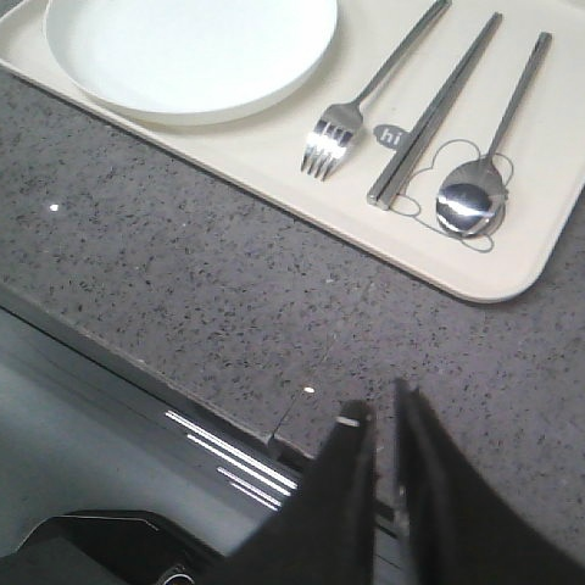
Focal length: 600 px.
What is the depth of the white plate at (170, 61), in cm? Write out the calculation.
Physical size ~ 15.9 cm
Edge pixels: (57, 62), (317, 62)
Apparent size = 317 - 57 = 260 px
Depth = focal length * physical size / apparent size = 600 * 15.9 / 260 = 36.7 cm
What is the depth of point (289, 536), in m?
0.070
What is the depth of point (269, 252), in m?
0.331
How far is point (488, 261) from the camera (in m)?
0.333
